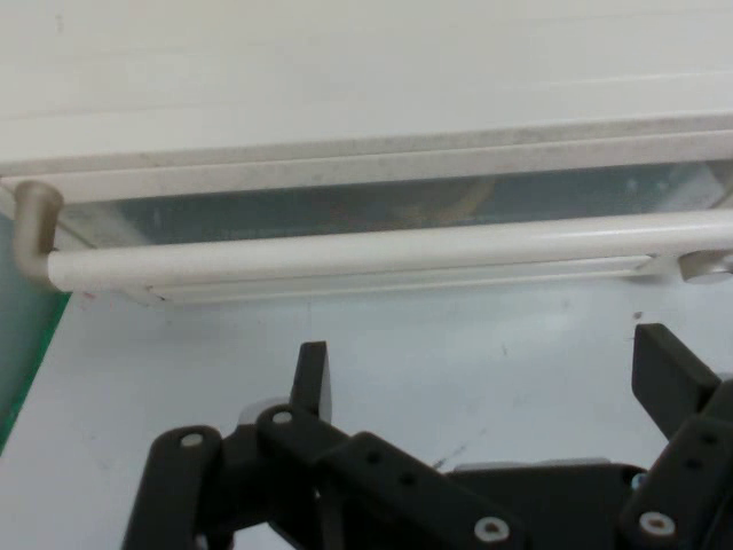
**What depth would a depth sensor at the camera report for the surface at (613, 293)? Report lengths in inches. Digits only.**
23.4

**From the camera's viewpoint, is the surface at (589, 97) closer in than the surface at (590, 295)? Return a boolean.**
True

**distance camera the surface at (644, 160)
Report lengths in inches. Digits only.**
13.2

